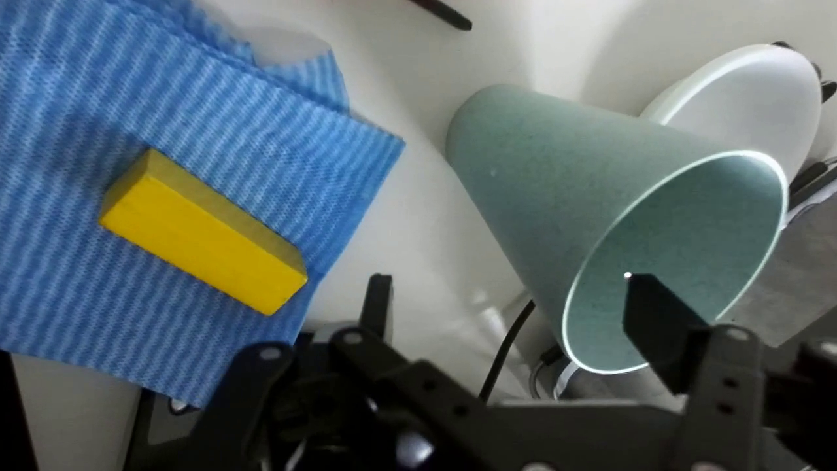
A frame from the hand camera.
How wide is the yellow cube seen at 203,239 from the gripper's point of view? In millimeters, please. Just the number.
35
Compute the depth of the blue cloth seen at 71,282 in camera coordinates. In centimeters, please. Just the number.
20.7
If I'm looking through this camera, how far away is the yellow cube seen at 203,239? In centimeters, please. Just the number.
19.4
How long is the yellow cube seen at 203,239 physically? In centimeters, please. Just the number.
8.4
